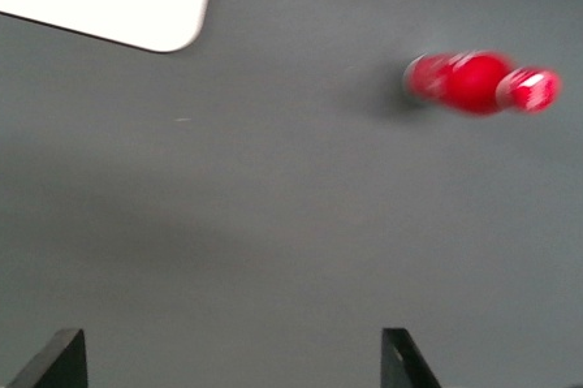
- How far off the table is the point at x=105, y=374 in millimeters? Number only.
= 0
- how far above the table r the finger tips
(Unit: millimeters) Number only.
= 345
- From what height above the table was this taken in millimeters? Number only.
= 488
